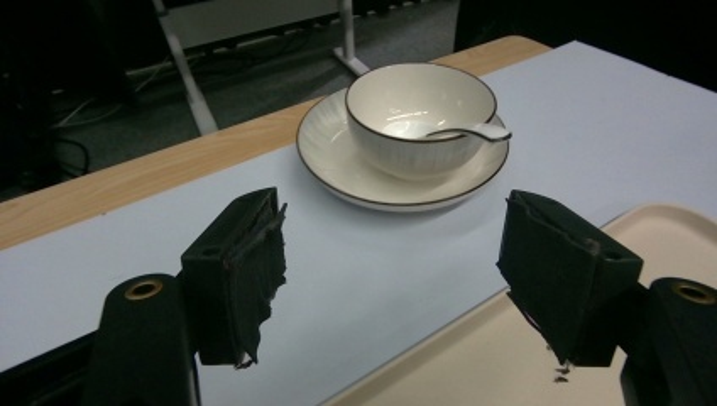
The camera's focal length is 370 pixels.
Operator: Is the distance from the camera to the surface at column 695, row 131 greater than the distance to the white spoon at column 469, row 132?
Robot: Yes.
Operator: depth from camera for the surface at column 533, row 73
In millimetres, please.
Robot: Roughly 448 millimetres from the viewpoint.
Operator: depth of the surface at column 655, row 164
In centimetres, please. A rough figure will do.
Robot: Looks like 33 centimetres.
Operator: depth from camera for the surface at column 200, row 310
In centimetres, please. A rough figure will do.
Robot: That's 7 centimetres.
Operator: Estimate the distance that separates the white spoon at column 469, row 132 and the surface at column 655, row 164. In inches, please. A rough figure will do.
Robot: Just about 8 inches.
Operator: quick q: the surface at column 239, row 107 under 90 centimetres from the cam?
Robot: No.
